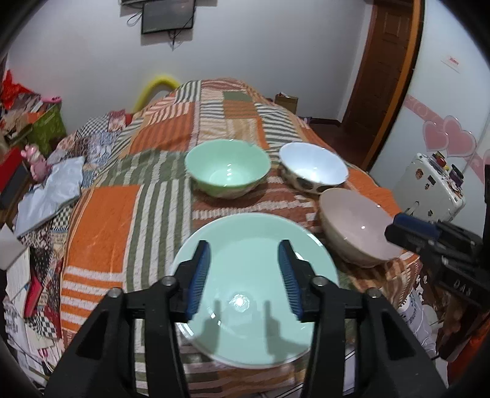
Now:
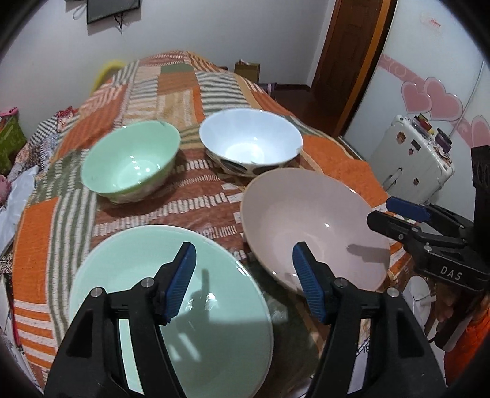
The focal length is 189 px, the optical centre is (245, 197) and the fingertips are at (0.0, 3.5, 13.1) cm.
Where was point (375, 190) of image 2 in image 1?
[395, 209]
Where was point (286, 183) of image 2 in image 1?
[342, 198]
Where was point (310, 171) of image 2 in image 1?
[355, 192]
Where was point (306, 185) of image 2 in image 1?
[353, 200]
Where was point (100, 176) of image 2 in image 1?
[199, 174]
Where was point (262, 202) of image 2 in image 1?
[330, 208]
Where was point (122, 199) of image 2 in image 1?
[225, 193]
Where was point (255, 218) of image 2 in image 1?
[328, 217]
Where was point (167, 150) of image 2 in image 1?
[257, 166]
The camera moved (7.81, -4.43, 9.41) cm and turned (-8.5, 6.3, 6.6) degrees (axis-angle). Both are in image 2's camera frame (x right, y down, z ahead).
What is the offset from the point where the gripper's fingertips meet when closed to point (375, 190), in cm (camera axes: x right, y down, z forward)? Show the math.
In image 1: (395, 209)
Lens distortion: large, but it mostly cancels out here
Corrected for the turn = (395, 209) rotated by (8.5, -6.3, -6.6) degrees = (364, 166)
Parallax in y = 166 − 190 = -24 px
Pixels from centre = 166 − 197 = -31 px
Depth = (focal length × move down − pixels from centre × move ahead) ÷ parallax = (189 × (-4.43) − (-31) × 9.41) ÷ (-24) = (-837.27 − (-291.71)) ÷ (-24) = -545.56 ÷ (-24) = 22.7 cm
Right of the camera ≈ 18.9 cm
Down from the camera ≈ -1.0 cm
Offset = (right, down, depth) − fingertips = (18.9, -1.0, 22.7) − (0.0, 3.5, 13.1) = (18.9, -4.5, 9.6) cm
Between the fingers? no
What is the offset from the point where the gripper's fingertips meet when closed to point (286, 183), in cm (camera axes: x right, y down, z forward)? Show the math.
In image 1: (342, 198)
Lens distortion: too large to triangulate
Depth ≈ 21.0 cm
Right of the camera = (x − centre x) × depth ÷ focal length = (286 − 245) × 21.0 ÷ 189 = 4.6 cm
Down from the camera = (y − centre y) × depth ÷ focal length = (183 − 197) × 21.0 ÷ 189 = -1.6 cm
Offset = (right, down, depth) − fingertips = (4.6, -1.6, 21.0) − (0.0, 3.5, 13.1) = (4.6, -5.1, 7.9) cm
Between the fingers? no
